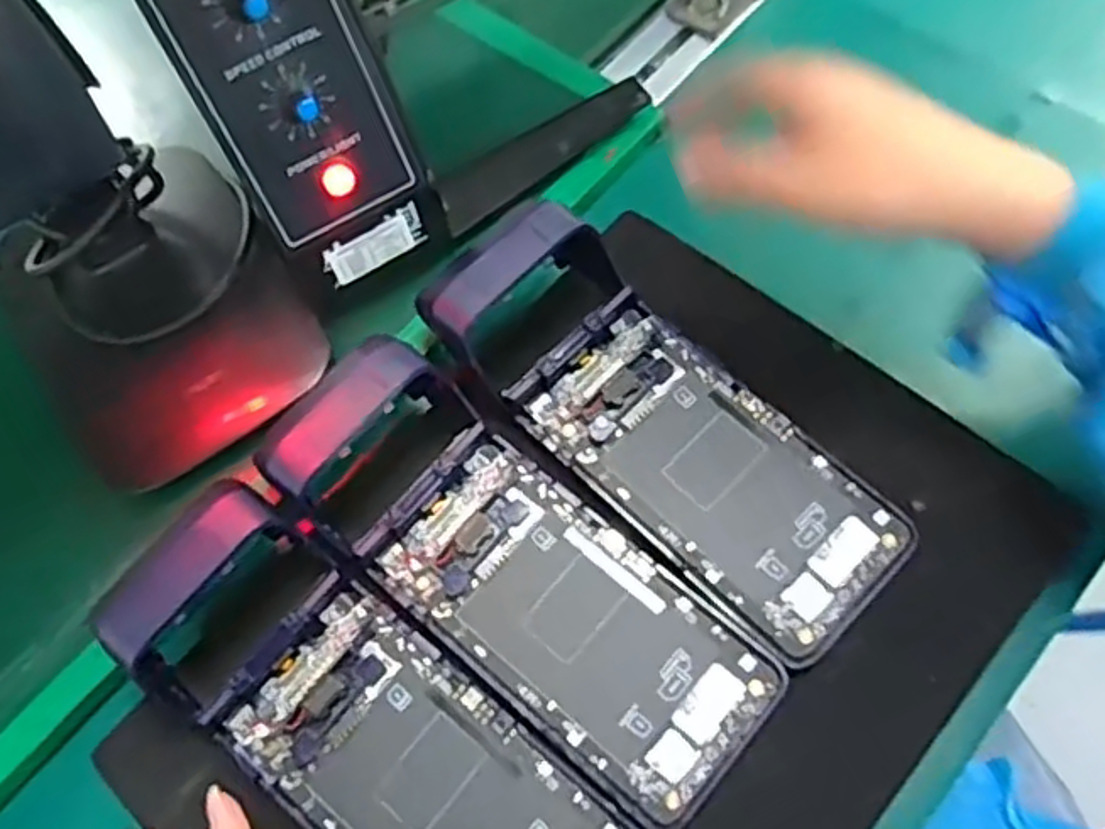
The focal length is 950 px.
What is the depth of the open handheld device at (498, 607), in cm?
37.8
